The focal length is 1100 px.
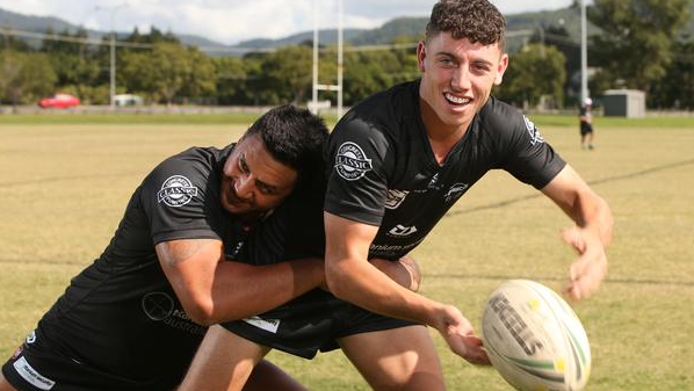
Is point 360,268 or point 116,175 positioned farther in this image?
point 116,175

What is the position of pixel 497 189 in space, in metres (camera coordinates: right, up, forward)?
(2.67, 0.10, 19.60)

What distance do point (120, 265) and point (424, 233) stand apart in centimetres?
136

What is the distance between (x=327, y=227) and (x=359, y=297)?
30cm

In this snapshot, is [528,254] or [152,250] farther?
[528,254]

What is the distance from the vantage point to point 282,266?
4683 mm

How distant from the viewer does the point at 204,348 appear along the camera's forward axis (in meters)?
4.71

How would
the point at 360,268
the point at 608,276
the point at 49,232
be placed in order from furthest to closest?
the point at 49,232
the point at 608,276
the point at 360,268

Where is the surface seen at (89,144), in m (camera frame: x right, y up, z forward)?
(-8.50, 1.69, 36.53)

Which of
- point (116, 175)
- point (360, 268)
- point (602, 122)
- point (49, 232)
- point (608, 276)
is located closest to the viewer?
point (360, 268)

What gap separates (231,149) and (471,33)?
3.97 ft

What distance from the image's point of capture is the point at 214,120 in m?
70.9

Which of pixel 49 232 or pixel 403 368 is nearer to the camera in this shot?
pixel 403 368

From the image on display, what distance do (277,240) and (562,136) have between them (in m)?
43.6

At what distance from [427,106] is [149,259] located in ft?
4.48

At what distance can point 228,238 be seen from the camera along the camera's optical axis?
478 centimetres

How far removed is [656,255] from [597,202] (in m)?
7.25

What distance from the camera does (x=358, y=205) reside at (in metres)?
4.25

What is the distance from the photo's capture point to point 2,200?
1762 centimetres

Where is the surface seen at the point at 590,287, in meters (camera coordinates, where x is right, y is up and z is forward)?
(0.96, -0.36, 4.38)

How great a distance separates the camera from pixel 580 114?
35.9m

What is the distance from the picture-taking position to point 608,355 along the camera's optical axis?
7422 mm

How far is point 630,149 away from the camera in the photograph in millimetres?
35356
